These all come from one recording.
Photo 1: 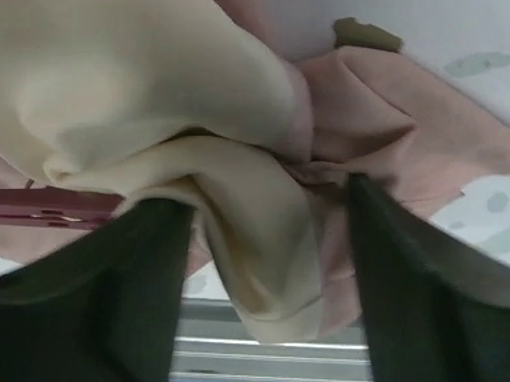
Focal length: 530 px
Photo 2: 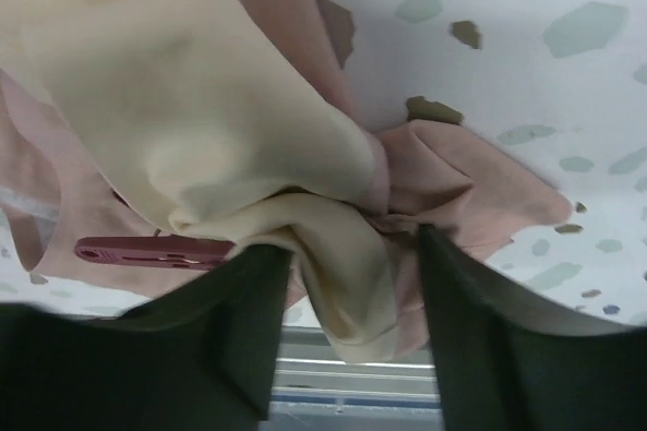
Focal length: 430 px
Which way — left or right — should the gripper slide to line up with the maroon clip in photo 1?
Left.
